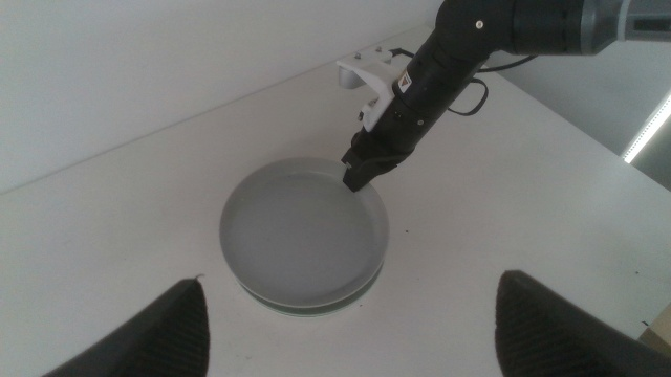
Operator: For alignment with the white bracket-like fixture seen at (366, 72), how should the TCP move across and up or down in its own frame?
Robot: Correction is 0.027 m right and 0.004 m up.
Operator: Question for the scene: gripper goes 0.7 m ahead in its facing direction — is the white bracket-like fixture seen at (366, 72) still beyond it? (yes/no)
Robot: No
